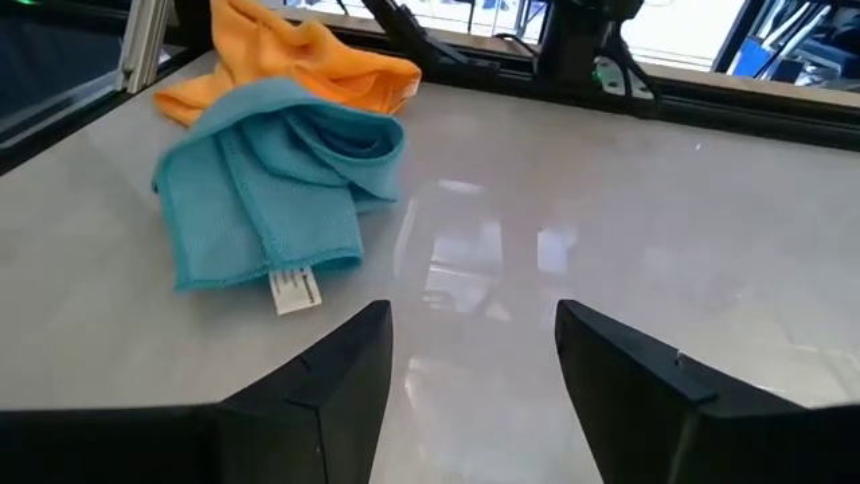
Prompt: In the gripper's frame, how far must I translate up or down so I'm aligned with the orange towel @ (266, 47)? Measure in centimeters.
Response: 8.1 centimeters up

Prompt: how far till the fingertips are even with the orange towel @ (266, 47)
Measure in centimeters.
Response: Approx. 27.9 centimeters

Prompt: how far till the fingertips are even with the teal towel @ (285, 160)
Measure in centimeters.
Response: Approx. 13.0 centimeters

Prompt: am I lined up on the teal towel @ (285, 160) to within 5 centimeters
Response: No

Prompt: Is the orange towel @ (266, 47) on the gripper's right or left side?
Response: Left

